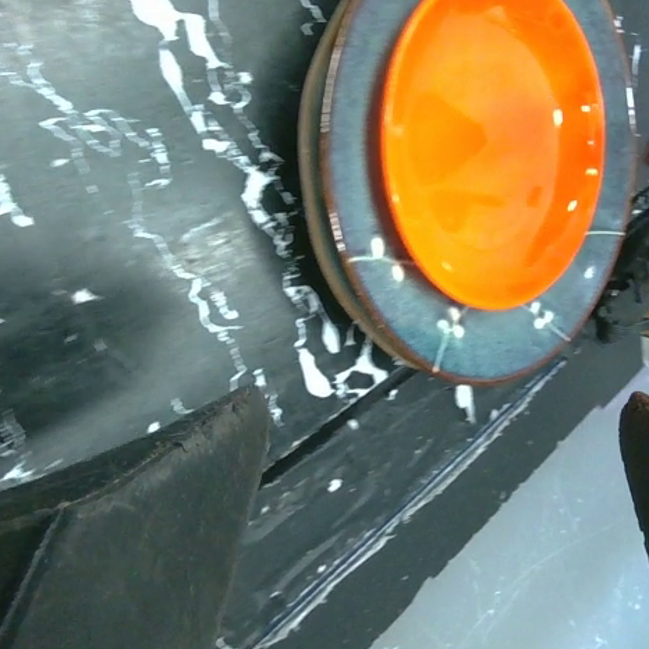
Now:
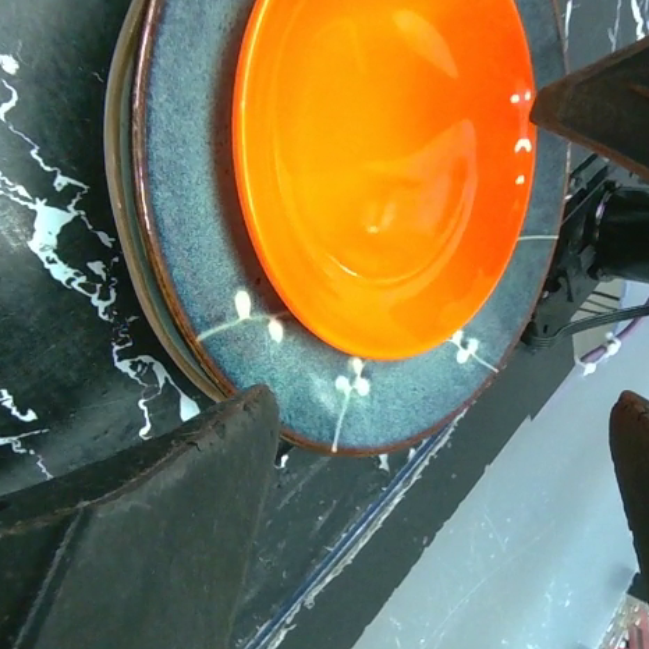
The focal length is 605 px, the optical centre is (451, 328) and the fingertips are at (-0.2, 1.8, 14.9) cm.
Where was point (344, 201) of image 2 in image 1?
[451, 186]
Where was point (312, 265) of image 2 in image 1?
[429, 225]
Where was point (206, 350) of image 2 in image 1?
[354, 269]
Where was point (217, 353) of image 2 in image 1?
[360, 274]
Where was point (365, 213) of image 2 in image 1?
[466, 198]
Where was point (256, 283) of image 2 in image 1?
[387, 234]
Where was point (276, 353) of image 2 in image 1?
[397, 288]
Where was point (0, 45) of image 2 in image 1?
[243, 65]
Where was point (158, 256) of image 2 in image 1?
[328, 197]
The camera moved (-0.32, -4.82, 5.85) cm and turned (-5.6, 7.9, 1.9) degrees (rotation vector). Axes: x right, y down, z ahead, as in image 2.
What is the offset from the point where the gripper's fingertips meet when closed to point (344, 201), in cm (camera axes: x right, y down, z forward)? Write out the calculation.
Match in image 1: (451, 186)
Lens distortion: small
With the camera's turn undone = (451, 186) rotated by (5.6, -7.9, -1.9) degrees = (360, 122)
Shift in y = 122 - 201 = -79 px
Pixels from centre = 122 - 328 = -206 px
Depth = (focal length * move down - pixels from centre * move ahead) / shift = (605 * (-4.82) - (-206) * 5.85) / (-79) = (-2916.1 - (-1205.1)) / (-79) = -1711 / (-79) = 21.7 cm
Right of the camera = (x - centre x) * depth / focal length = (344 - 451) * 21.7 / 605 = -3.8 cm
Down from the camera = (y - centre y) * depth / focal length = (201 - 328) * 21.7 / 605 = -4.6 cm
From the fingertips = (right, down, depth) - fingertips = (-3.8, -4.6, 21.7) - (-0.2, 1.8, 14.9) = (-3.6, -6.4, 6.8) cm
Between the fingers? no
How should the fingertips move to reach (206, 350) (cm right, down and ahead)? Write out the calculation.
Match in image 1: (354, 269)
Lens distortion: small
With the camera's turn undone = (354, 269) rotated by (5.6, -7.9, -1.9) degrees = (261, 210)
Shift in y = 210 - 350 = -140 px
Pixels from centre = 210 - 328 = -118 px
Depth = (focal length * move down - pixels from centre * move ahead) / shift = (605 * (-4.82) - (-118) * 5.85) / (-140) = (-2916.1 - (-690.3)) / (-140) = -2225.8 / (-140) = 15.9 cm
Right of the camera = (x - centre x) * depth / focal length = (206 - 451) * 15.9 / 605 = -6.4 cm
Down from the camera = (y - centre y) * depth / focal length = (350 - 328) * 15.9 / 605 = 0.6 cm
From the fingertips = (right, down, depth) - fingertips = (-6.4, 0.6, 15.9) - (-0.2, 1.8, 14.9) = (-6.2, -1.2, 1.0) cm
Between the fingers? no
